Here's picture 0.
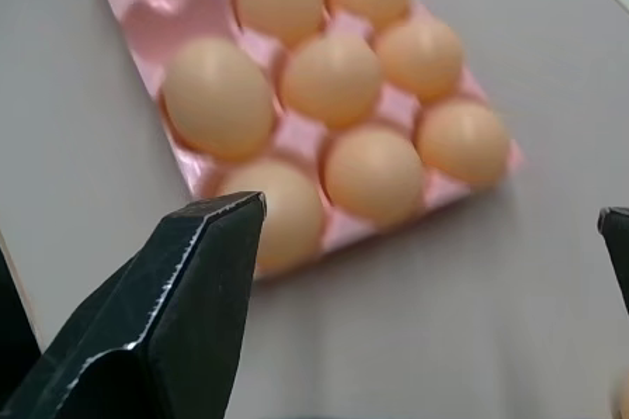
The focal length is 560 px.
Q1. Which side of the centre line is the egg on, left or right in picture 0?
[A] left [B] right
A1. [A]

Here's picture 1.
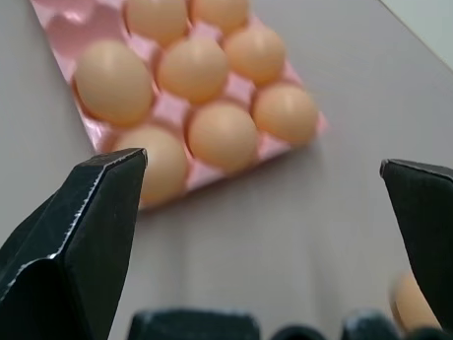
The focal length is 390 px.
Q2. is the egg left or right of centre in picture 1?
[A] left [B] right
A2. [A]

